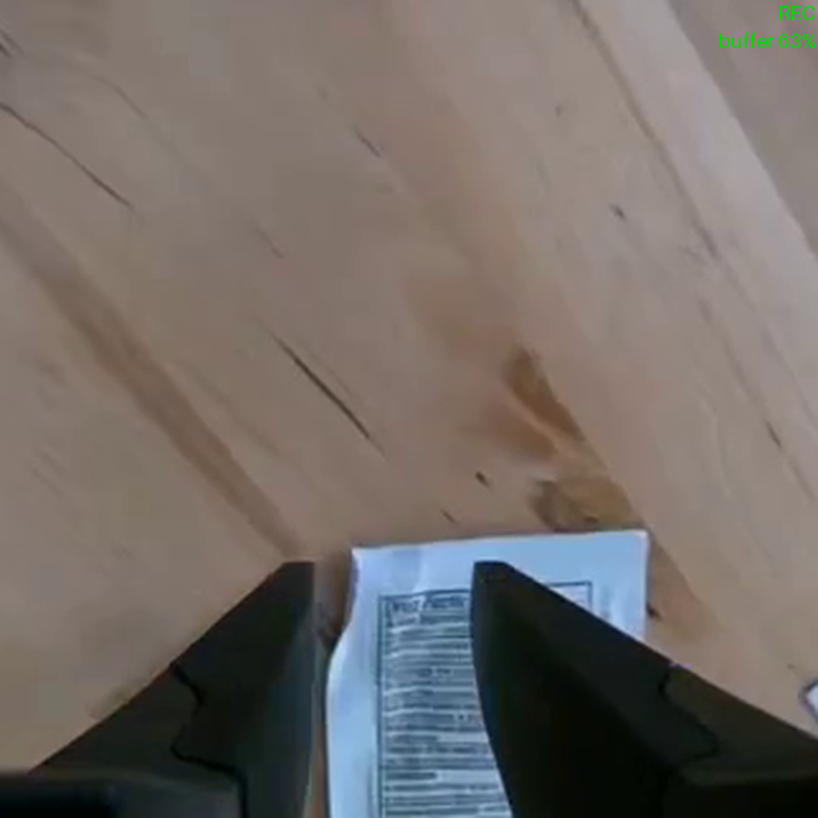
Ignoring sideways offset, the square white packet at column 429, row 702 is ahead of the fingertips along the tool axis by 2.7cm.
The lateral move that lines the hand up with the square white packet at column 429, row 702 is 0.8cm right.
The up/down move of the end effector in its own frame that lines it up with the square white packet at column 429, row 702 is 3.9cm down.
